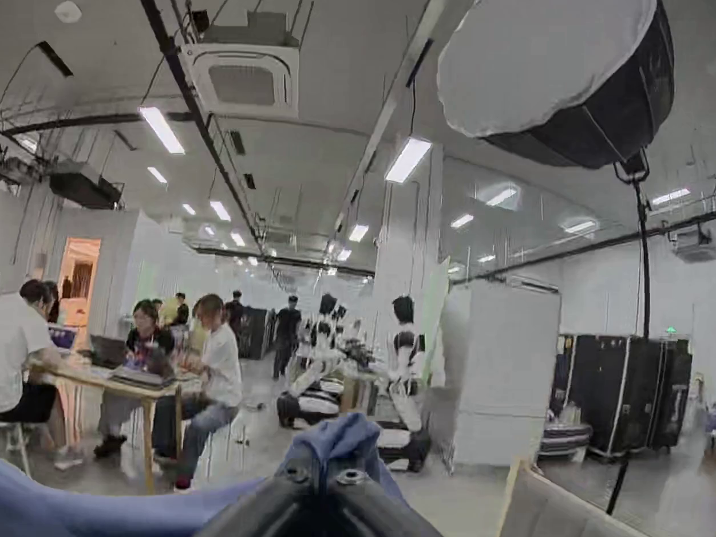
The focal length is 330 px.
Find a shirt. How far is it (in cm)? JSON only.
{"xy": [220, 349], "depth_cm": 208.3}
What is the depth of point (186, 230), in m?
7.493
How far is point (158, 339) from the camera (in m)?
2.212
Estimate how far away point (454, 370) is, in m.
3.017
